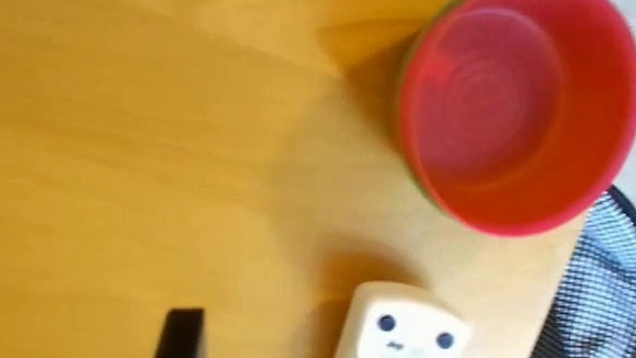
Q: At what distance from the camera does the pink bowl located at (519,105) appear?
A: The z-distance from the camera to the pink bowl located at (519,105) is 42.6 cm.
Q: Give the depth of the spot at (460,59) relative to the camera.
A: From the lens, the spot at (460,59) is about 41.0 cm away.
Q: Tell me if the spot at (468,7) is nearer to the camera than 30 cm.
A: No
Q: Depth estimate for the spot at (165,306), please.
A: In this image, the depth of the spot at (165,306) is roughly 41.3 cm.
